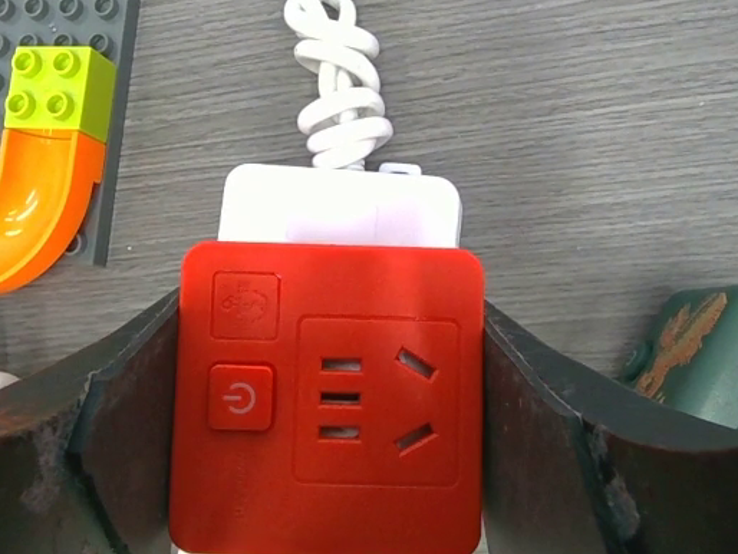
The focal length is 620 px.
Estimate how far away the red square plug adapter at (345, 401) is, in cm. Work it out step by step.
Physical span ≈ 5.9 cm
Endpoints: (175, 397), (481, 405)
Span in the image = sqrt((481 - 175)^2 + (405 - 397)^2) = 306 px
Distance from the camera = focal length * physical span / span in the image = 620 * 5.9 / 306 = 12.0 cm
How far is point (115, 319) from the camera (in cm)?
24.3
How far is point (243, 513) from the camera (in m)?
0.118
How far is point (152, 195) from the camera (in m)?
0.246
